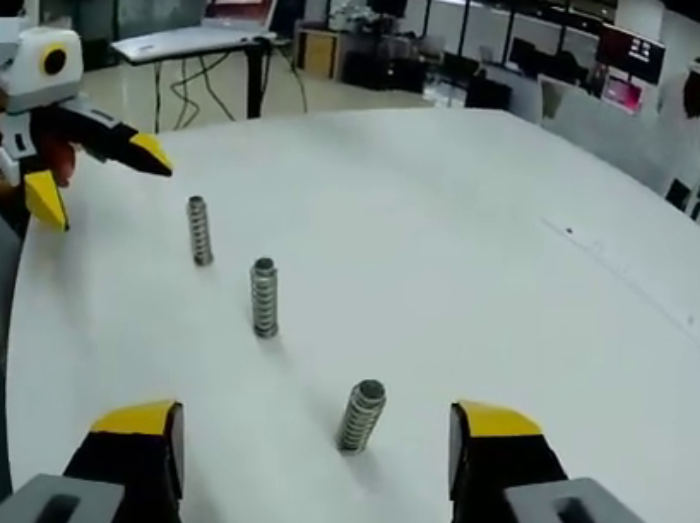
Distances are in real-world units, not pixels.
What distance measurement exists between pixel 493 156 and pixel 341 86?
4.194 metres

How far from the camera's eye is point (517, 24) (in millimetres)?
3583

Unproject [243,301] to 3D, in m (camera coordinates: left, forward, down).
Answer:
(0.077, 0.255, 0.030)

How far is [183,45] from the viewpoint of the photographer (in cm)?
46.8

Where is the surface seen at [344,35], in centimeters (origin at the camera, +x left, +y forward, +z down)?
(-1.9, 415.3, -300.2)

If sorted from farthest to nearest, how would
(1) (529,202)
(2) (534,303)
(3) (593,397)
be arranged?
(1) (529,202) > (2) (534,303) > (3) (593,397)

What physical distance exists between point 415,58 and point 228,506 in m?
5.066

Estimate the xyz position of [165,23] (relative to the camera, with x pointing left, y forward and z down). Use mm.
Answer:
(2499, 3811, -3401)

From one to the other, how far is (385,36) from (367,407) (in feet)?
16.487

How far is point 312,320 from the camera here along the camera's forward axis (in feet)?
0.824

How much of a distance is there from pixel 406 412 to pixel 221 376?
0.113 meters

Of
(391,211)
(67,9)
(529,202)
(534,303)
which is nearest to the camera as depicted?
(534,303)

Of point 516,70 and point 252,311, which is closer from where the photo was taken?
point 252,311

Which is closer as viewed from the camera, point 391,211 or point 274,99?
point 391,211

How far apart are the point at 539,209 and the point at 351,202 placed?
0.284 metres

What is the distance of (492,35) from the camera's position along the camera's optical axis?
386.3 centimetres

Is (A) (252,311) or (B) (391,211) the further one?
(B) (391,211)

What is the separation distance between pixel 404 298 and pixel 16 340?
11.94 inches

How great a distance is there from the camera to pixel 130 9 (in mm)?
3515

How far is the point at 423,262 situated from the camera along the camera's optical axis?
0.326 metres

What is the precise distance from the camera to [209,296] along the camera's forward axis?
0.253m

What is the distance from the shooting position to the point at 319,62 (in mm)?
4394

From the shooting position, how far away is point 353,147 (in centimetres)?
53.7
